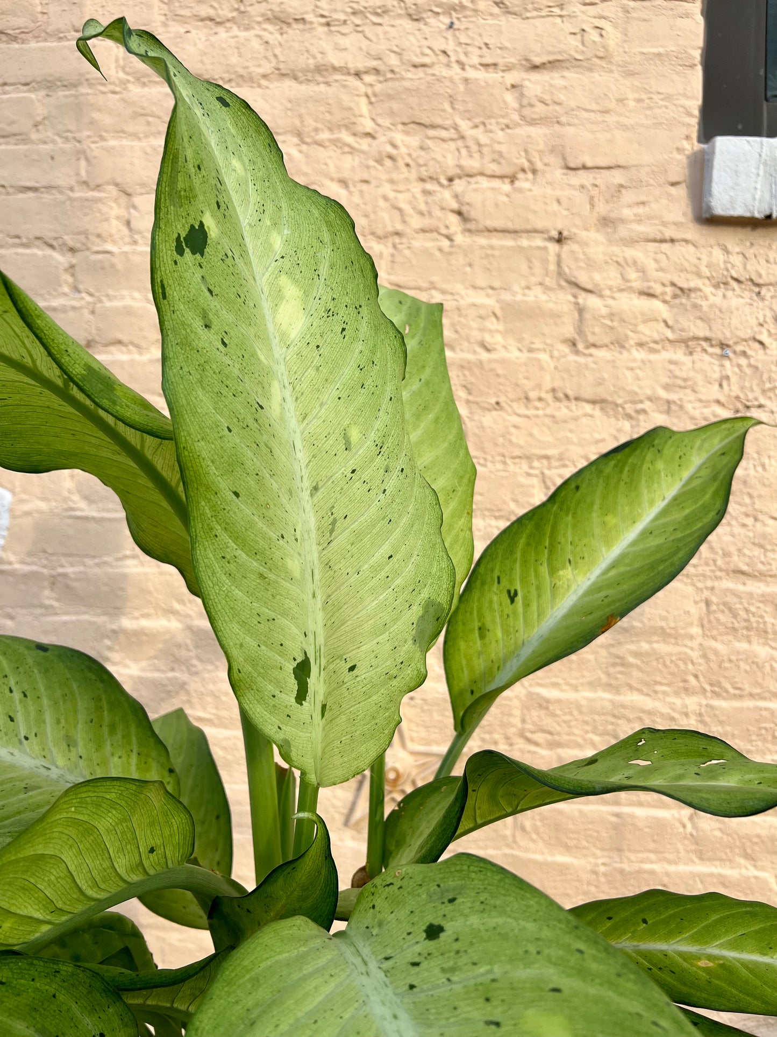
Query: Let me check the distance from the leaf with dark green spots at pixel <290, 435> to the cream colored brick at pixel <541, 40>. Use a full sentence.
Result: A straight line from the leaf with dark green spots at pixel <290, 435> to the cream colored brick at pixel <541, 40> would be 98cm long.
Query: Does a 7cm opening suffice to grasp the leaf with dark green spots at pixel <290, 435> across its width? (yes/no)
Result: no
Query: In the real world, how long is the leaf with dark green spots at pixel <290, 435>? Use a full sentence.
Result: End to end, the leaf with dark green spots at pixel <290, 435> spans about 42cm.
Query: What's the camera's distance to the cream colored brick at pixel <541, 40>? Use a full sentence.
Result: The range from the camera to the cream colored brick at pixel <541, 40> is 141cm.
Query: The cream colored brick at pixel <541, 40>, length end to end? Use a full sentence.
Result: The real-world length of the cream colored brick at pixel <541, 40> comes to approximately 19cm.
